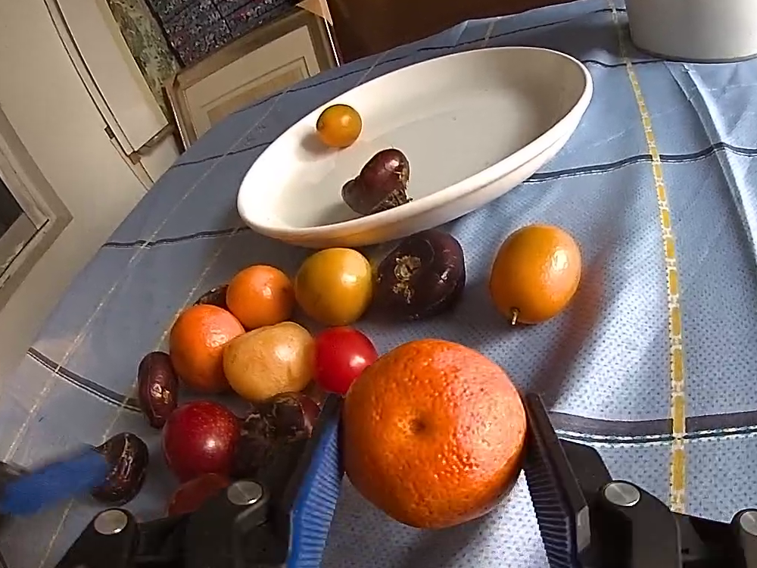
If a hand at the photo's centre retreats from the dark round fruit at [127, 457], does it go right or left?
right
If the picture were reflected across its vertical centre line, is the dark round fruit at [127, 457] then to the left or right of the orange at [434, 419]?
right
